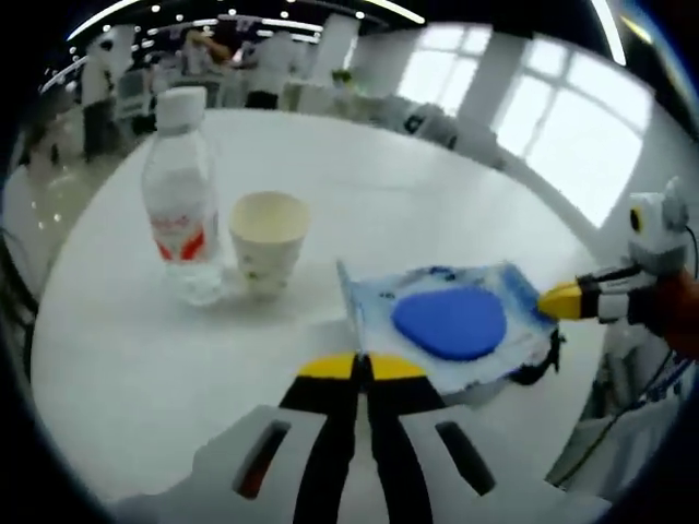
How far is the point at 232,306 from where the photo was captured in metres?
0.188

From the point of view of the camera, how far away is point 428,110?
86.91 inches

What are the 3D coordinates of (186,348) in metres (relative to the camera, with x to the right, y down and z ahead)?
(-0.142, 0.076, 0.142)

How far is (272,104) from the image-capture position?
2001 mm

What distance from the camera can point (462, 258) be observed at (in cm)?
36.5

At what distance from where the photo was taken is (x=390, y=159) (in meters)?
0.623

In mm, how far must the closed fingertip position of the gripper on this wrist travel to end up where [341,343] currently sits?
80

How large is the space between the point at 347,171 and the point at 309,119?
456 mm

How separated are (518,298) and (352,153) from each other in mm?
521

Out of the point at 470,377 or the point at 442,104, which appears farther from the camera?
the point at 442,104

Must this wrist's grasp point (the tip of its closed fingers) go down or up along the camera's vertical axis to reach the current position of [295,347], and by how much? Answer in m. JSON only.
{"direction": "down", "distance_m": 0.027}

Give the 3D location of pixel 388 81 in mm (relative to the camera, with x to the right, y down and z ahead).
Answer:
(608, -3562, 3716)

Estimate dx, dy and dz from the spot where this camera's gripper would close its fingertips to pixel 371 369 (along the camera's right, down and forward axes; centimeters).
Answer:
(0.9, 0.0, -2.8)

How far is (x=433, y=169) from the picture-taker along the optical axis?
709 mm

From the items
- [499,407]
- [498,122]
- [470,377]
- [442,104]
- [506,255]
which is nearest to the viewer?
[470,377]

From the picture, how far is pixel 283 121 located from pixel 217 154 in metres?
0.357

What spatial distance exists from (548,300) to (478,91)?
10.792 feet

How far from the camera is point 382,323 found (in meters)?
0.159

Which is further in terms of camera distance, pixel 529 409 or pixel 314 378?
pixel 529 409

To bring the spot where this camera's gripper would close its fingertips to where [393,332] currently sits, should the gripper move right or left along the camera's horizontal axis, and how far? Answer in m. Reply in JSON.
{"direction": "right", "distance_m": 0.027}

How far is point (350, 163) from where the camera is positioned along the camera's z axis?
0.511 meters

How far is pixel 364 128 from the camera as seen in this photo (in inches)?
34.05

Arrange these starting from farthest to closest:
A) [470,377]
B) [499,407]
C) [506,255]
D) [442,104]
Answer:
[442,104], [506,255], [499,407], [470,377]

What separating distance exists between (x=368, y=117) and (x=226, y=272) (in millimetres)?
2744

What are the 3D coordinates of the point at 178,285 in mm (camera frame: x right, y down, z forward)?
(-153, 24, 154)

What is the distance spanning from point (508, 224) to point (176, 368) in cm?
78.7

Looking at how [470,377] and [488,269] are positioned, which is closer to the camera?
[470,377]
